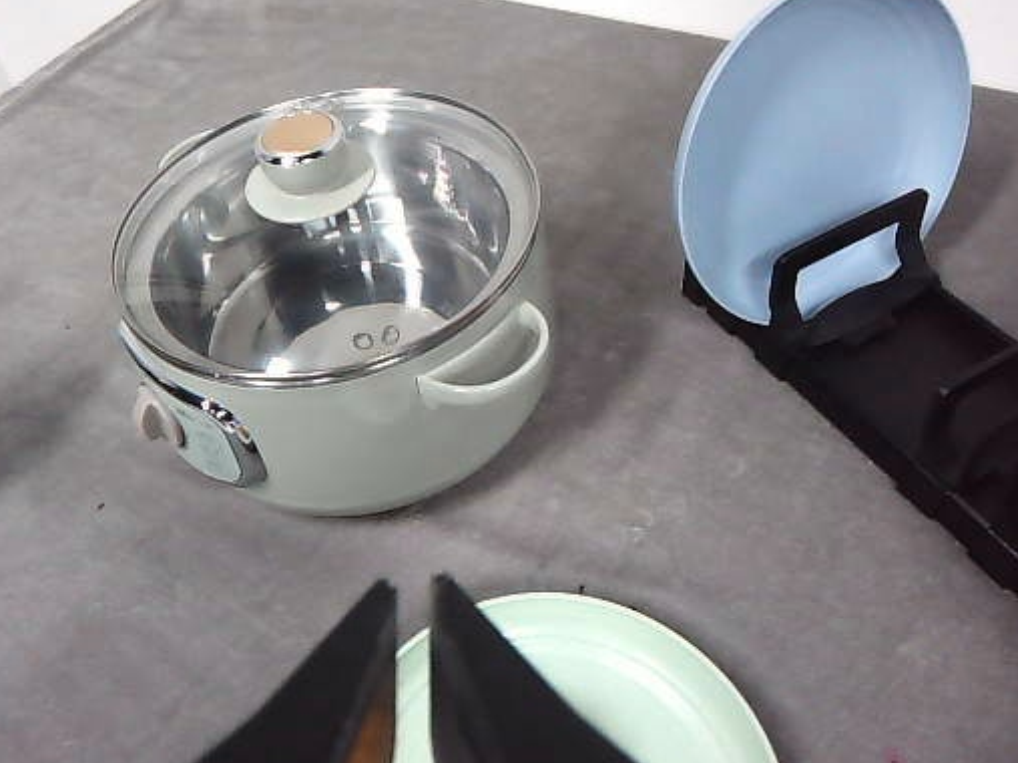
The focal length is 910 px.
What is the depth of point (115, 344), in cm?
66.4
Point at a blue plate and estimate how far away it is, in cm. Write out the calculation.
Position in the image: (828, 111)
Edge pixels: (677, 215), (964, 54)
Span in the image = sqrt((964 - 677)**2 + (215 - 54)**2) = 329 px
Actual span ~ 19.2 cm
Distance from the camera = focal length * actual span / span in the image = 910 * 19.2 / 329 = 53.1 cm
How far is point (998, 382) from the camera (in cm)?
50.6
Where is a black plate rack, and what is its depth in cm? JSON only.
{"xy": [966, 434], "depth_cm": 48.8}
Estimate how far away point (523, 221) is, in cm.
48.5
